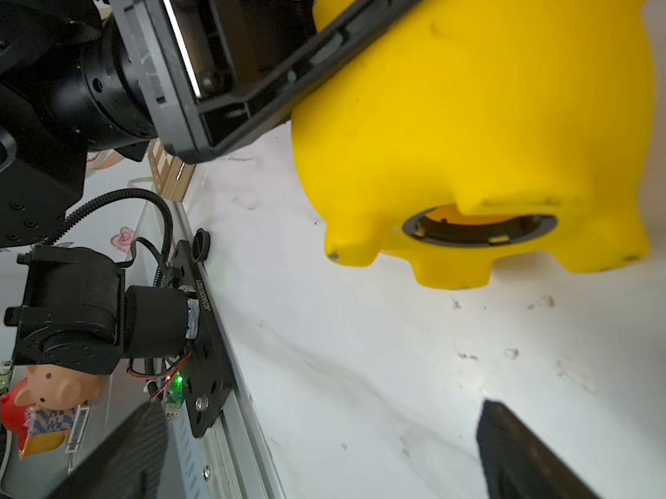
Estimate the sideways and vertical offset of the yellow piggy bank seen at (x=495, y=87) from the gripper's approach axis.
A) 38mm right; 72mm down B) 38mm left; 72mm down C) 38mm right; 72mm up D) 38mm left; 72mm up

C

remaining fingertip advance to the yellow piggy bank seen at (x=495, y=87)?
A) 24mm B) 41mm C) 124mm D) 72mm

A

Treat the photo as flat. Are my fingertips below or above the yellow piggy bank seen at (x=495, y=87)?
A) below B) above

A

